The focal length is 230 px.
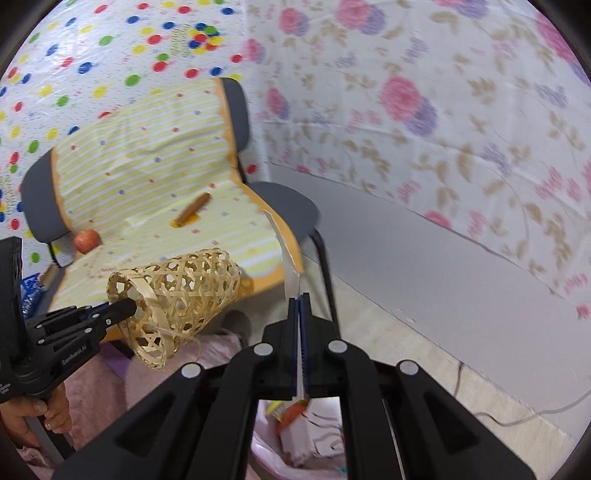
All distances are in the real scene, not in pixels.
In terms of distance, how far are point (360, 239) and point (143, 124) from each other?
29.60 inches

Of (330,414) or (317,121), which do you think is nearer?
(330,414)

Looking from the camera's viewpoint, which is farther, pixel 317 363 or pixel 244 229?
pixel 244 229

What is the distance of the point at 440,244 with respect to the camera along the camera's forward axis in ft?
1.584

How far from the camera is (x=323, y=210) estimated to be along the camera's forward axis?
2.655ft

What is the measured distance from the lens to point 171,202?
0.586m

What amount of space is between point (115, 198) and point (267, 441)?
688mm

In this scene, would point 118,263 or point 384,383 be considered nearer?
point 384,383

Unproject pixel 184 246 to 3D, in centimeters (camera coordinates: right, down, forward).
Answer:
(-20.3, -0.5, 38.5)

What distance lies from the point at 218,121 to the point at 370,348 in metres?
0.831

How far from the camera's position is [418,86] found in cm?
33.6

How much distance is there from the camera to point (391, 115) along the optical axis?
1.406 feet

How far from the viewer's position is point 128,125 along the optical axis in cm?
43.0

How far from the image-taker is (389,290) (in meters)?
0.712

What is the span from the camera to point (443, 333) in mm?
575

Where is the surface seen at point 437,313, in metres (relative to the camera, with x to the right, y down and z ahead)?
(0.428, 0.191, 0.568)

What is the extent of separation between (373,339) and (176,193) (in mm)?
770

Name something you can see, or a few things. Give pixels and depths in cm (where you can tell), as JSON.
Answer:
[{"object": "pouch", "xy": [286, 251]}, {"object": "basket", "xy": [177, 299]}, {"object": "pink-lined bin", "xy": [295, 435], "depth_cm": 32.4}]
